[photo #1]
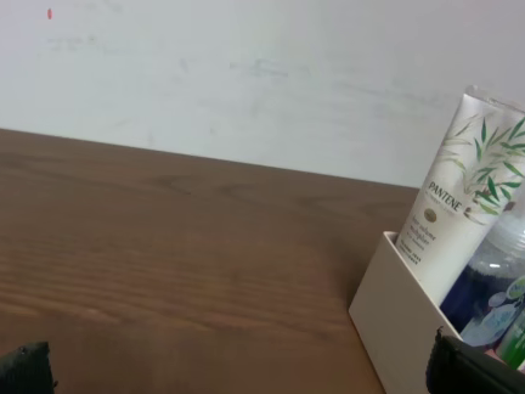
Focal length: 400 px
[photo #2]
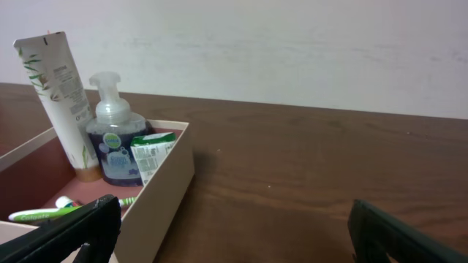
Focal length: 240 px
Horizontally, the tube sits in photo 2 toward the left.
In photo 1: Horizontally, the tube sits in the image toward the right.
